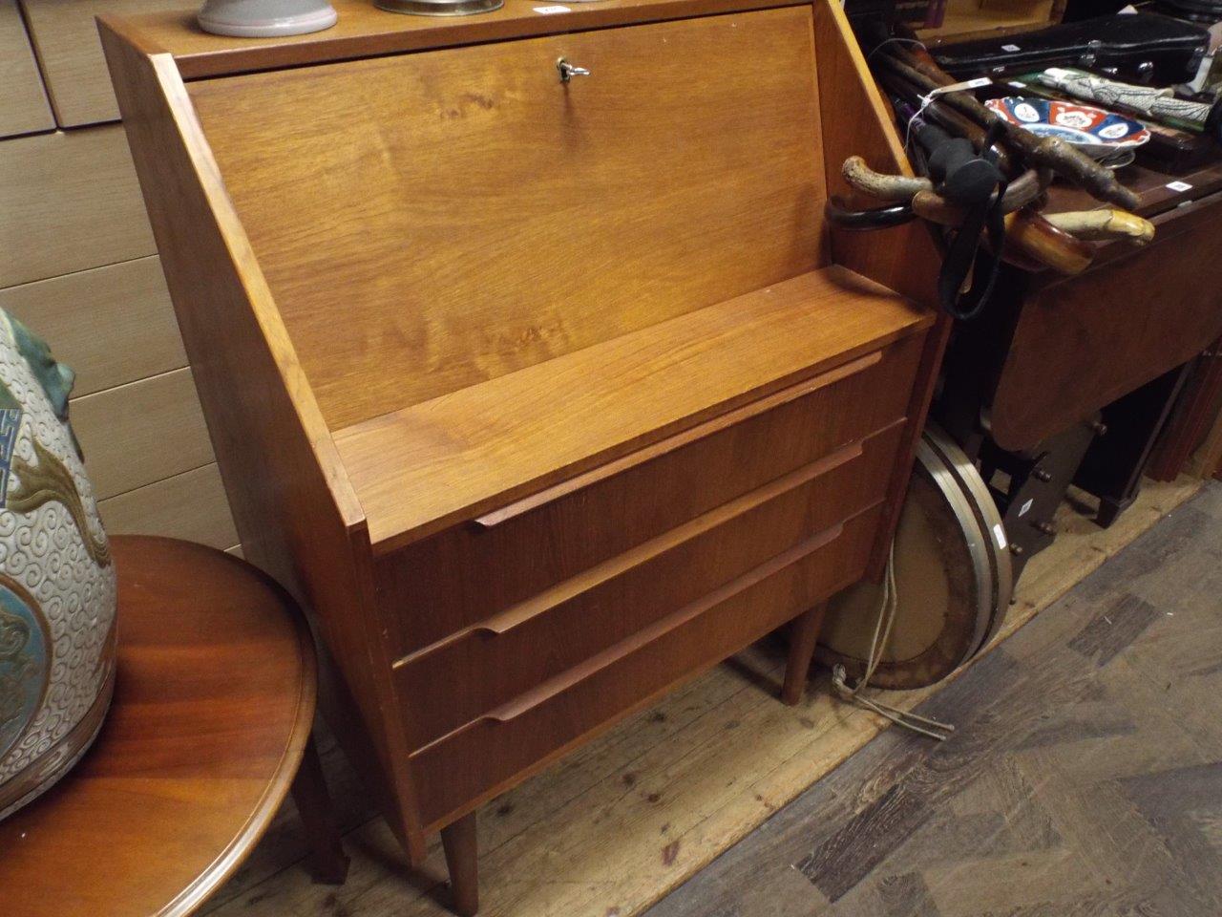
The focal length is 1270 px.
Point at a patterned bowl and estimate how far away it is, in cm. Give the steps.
Pixel: (1073, 123)
Opposite edges: (985, 101), (1148, 140)
Size in the image = sqrt((1148 - 985)^2 + (140 - 101)^2) = 168 px
True size ≈ 26.3 cm
Depth = focal length * true size / size in the image = 1270 * 26.3 / 168 = 198.8 cm
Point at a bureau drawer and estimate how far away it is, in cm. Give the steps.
Pixel: (633, 501)
Opposite edges: (384, 610), (919, 353)
Size in the image = sqrt((919 - 384)^2 + (610 - 353)^2) = 594 px
True size ≈ 74.2 cm
Depth = focal length * true size / size in the image = 1270 * 74.2 / 594 = 158.6 cm
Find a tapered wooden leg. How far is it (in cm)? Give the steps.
Pixel: (319, 821)
Opposite edges: (305, 742), (332, 885)
Size in the image = sqrt((332 - 305)^2 + (885 - 742)^2) = 146 px
True size ≈ 21.5 cm
Depth = focal length * true size / size in the image = 1270 * 21.5 / 146 = 187.0 cm
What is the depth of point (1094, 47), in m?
2.262
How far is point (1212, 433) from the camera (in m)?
2.933
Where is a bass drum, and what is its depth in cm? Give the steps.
Pixel: (930, 579)
Opposite edges: (884, 686), (974, 466)
Size in the image = sqrt((974 - 884)^2 + (686 - 466)^2) = 238 px
True size ≈ 39.4 cm
Depth = focal length * true size / size in the image = 1270 * 39.4 / 238 = 210.2 cm
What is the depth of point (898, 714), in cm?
233.0
